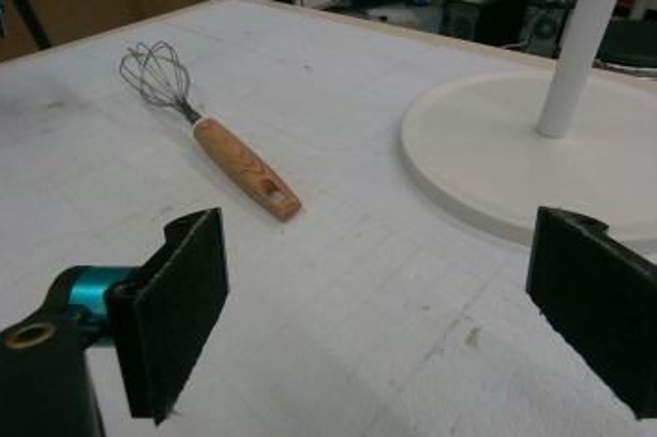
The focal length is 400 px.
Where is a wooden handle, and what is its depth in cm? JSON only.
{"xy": [233, 155], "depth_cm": 27.0}
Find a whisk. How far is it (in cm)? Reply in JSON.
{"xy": [152, 70], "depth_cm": 44.5}
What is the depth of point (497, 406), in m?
0.15
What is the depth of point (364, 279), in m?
0.21
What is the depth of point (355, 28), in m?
0.50
